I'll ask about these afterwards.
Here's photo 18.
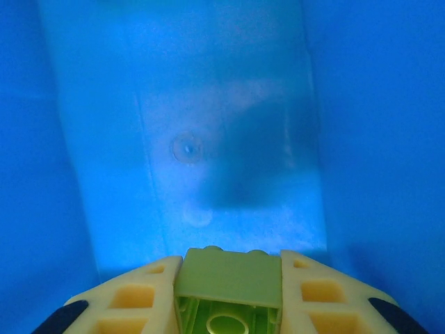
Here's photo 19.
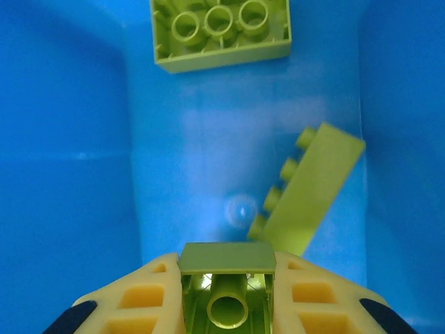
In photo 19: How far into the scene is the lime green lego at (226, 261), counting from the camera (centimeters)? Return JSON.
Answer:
{"result_cm": 8.1}
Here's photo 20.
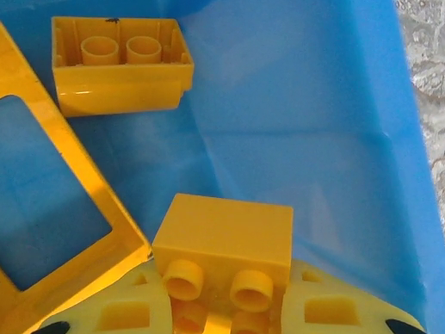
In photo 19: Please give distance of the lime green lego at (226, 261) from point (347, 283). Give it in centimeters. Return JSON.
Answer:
{"result_cm": 3.3}
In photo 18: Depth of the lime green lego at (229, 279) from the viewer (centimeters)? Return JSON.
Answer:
{"result_cm": 7.3}
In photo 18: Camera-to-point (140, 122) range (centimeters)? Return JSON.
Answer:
{"result_cm": 13.6}
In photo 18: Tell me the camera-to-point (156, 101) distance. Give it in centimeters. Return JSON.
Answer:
{"result_cm": 13.4}
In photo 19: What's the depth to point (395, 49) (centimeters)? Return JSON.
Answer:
{"result_cm": 10.3}
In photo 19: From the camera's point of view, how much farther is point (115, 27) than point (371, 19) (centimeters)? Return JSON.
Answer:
{"result_cm": 2.1}
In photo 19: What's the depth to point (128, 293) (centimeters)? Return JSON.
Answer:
{"result_cm": 6.7}
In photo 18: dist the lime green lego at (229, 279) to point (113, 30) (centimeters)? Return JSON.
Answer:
{"result_cm": 12.5}
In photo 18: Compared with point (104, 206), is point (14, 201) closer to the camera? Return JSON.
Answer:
{"result": true}
